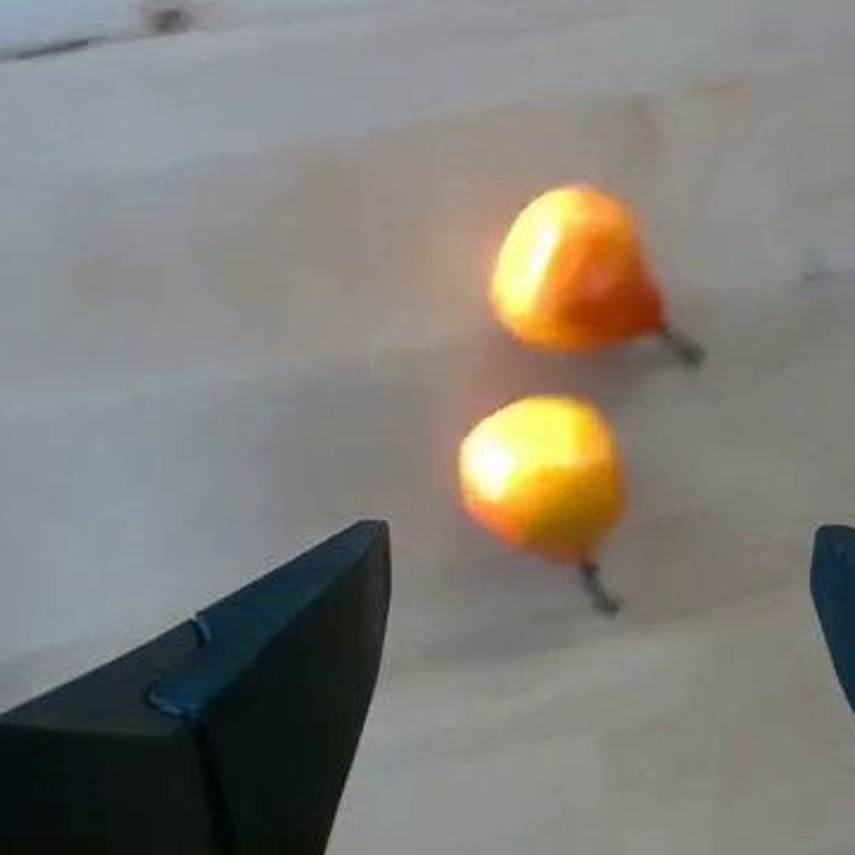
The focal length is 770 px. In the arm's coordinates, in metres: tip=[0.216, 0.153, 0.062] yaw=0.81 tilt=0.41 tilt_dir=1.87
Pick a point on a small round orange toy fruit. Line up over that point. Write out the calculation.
Small round orange toy fruit: pixel (542, 483)
Where the gripper would land: (548, 539)
Error right in the image ≈ -0.002 m
Error up in the image ≈ 0.011 m
Image right, in the arm's axes = (cos(yaw), sin(yaw)) = (cos(0.81), sin(0.81)) = (0.689, 0.724)
Image up, in the arm's axes = (-sin(yaw), cos(yaw)) = (-0.724, 0.689)
Move = error right × image right + error up × image up = -0.002 × (0.689, 0.724) + 0.011 × (-0.724, 0.689) = (-0.009, 0.006) m
Target = tip + move = (0.216, 0.153) + (-0.009, 0.006) = (0.207, 0.159) m
Distance to move = √((-0.009)² + 0.006²) = 0.011 m
Lined up to begin with (within 0.02 m)? 0.011 < 0.02, so yes
